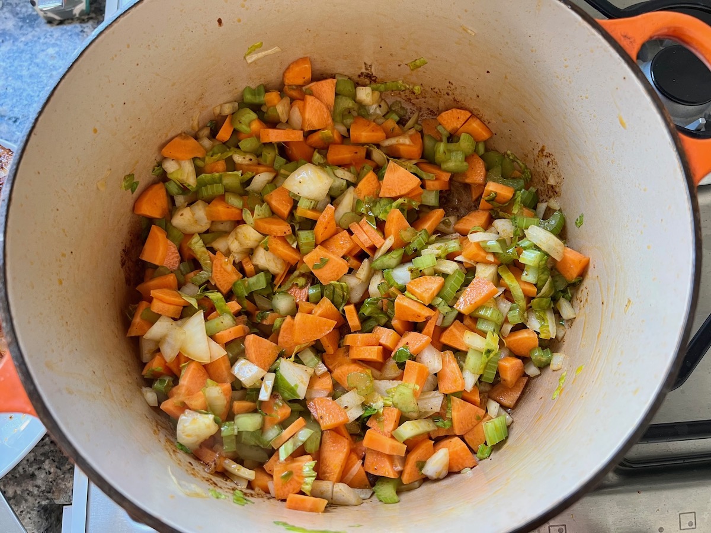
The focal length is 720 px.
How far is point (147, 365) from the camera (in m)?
0.363
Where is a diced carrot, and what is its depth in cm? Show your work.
Location: (333, 455)
Endpoints: (330, 480), (335, 431)
Apparent size = sqrt((335 - 330)^2 + (480 - 431)^2) = 49 px
True size: about 2.4 cm
Distance from the camera = focal length * true size / apparent size = 720 * 2.4 / 49 = 35.3 cm
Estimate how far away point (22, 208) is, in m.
0.302
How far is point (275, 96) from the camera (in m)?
0.384
